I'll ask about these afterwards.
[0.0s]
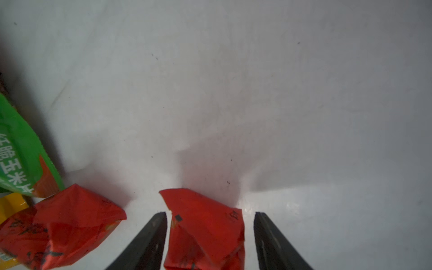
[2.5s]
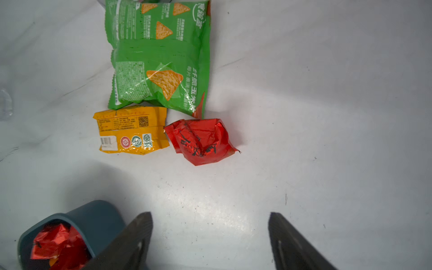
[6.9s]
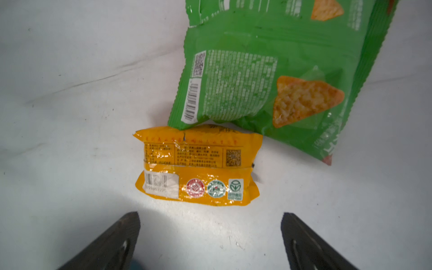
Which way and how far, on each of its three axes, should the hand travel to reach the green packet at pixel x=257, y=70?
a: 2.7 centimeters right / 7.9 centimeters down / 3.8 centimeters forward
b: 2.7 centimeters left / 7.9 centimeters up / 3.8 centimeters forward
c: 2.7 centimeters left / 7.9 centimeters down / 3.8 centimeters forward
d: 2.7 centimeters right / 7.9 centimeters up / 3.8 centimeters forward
d

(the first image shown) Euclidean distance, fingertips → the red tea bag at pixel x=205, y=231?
1.9 centimeters

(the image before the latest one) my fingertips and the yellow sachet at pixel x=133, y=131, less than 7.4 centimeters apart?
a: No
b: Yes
a

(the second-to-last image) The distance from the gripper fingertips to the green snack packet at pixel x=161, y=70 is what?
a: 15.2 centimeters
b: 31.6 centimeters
a

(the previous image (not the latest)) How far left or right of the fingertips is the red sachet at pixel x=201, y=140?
1.4 centimeters left

